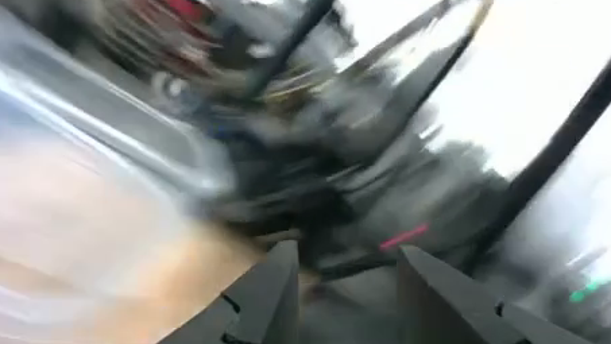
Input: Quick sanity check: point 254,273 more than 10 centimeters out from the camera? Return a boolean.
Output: False
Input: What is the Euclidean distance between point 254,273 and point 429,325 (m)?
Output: 0.036 meters.
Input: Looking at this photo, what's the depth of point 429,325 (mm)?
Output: 85 millimeters.
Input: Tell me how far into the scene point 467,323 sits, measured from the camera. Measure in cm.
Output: 6.9 centimeters.
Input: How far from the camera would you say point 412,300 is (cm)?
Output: 9.4 centimeters.
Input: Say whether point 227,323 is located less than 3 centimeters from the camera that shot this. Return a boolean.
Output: False
